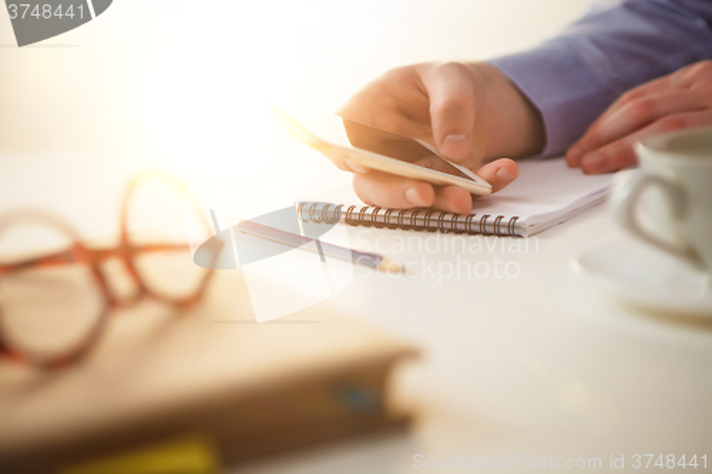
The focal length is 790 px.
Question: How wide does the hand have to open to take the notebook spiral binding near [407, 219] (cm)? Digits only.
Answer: 1.0

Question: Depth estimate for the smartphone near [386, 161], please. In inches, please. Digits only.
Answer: 16.4

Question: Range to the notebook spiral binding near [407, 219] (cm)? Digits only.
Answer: 47.2

